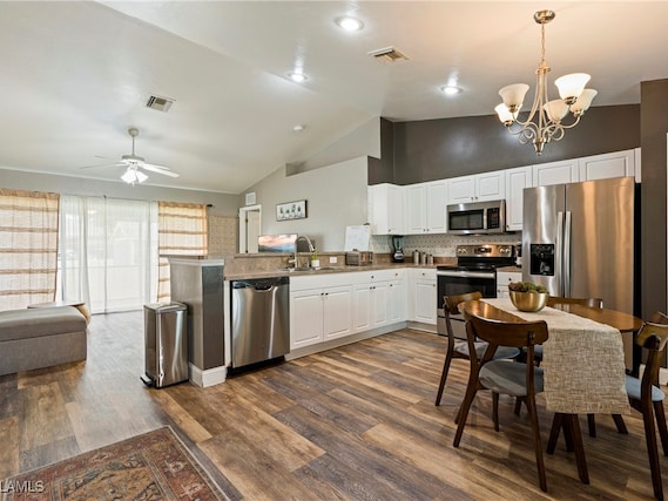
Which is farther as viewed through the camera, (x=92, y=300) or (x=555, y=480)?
(x=92, y=300)

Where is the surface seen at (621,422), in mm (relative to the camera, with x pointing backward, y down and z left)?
(-2194, 1082, -1803)

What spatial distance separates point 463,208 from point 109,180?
6.14 meters

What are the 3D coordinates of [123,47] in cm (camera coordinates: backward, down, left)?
(-336, -191, 197)

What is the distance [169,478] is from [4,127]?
16.8 ft

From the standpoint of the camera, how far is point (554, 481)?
1766 millimetres

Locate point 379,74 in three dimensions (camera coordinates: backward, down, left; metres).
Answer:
(-3.60, -1.79, -0.47)

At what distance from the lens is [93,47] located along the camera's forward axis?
3321 millimetres

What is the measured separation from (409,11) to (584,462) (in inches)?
114

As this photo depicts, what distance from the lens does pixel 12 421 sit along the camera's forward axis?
245 centimetres

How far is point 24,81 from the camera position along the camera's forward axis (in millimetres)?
3721

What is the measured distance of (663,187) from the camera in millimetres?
2954

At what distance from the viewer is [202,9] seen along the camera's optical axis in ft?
8.80

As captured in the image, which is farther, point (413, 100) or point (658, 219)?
point (413, 100)

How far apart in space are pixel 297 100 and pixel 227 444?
418 cm

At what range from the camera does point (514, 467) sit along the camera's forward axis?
1881 mm

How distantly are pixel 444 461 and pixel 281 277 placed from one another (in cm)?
212

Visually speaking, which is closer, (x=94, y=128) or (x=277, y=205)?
(x=94, y=128)

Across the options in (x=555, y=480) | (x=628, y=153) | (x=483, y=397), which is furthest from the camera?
(x=628, y=153)

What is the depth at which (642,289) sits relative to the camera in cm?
310

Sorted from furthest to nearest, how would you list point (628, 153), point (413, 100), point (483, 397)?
point (413, 100) > point (628, 153) > point (483, 397)

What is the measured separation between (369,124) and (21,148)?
508 centimetres

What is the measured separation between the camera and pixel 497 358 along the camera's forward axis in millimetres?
2471
